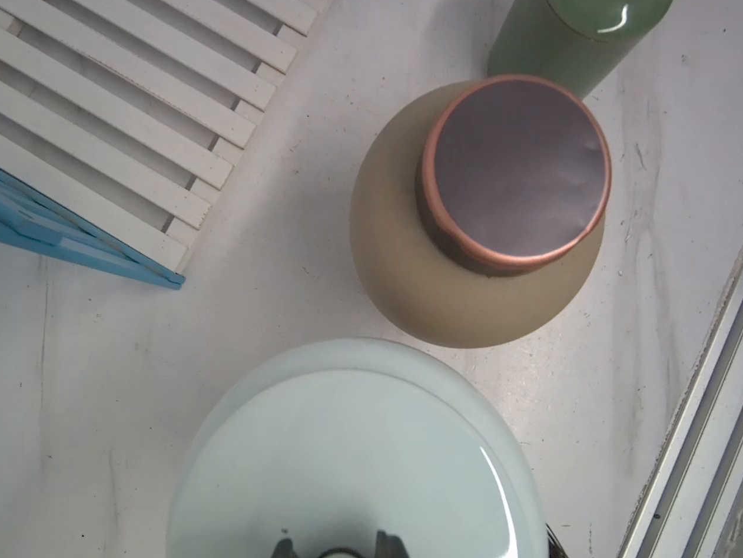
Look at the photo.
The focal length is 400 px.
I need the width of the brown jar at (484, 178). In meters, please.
Just about 0.10 meters.

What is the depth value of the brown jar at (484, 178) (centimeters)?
Depth: 15 centimeters.

